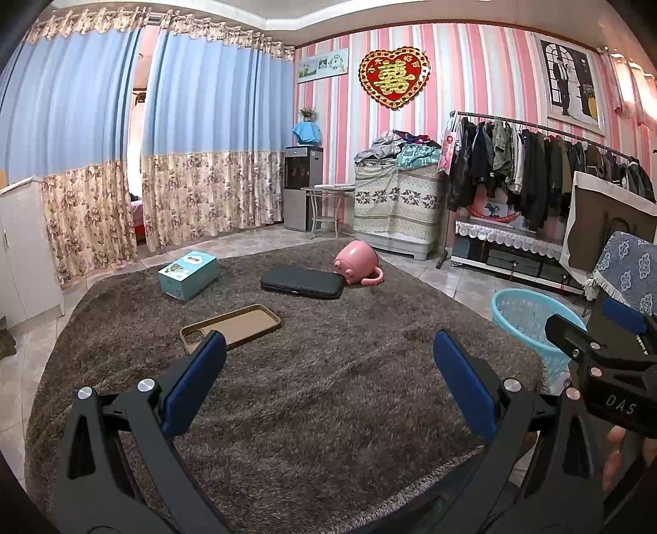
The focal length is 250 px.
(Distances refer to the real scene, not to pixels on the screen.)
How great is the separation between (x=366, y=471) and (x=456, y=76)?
9.468 ft

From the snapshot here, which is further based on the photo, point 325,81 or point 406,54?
point 325,81

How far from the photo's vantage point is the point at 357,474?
0.517 ft

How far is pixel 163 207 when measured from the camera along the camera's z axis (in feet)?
6.70

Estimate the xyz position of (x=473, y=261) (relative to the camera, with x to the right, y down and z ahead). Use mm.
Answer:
(1250, -5, 1933)

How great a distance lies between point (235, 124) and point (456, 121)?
2.24m

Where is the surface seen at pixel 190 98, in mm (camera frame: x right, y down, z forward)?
(-1374, -1625, 1864)

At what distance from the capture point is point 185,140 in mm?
2008

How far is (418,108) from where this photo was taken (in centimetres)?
214.9

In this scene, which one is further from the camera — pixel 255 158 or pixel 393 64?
pixel 255 158

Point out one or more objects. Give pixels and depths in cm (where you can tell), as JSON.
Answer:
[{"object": "pink mug", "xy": [356, 263], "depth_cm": 49.3}, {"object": "black flat case", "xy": [303, 282], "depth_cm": 47.5}, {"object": "teal box", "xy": [189, 274], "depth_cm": 41.2}, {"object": "brown shaggy rug", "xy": [329, 390], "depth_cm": 25.0}, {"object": "covered cabinet", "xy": [396, 206], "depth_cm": 212.8}, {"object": "clothes rack", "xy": [546, 173]}]

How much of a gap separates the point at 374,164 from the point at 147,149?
2.11 m

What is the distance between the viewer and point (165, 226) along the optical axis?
2.12 metres

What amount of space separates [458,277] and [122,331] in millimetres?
2062

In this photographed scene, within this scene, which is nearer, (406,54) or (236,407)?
(236,407)

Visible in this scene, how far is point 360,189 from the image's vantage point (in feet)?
7.53

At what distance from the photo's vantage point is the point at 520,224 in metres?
1.84

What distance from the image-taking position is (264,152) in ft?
9.14
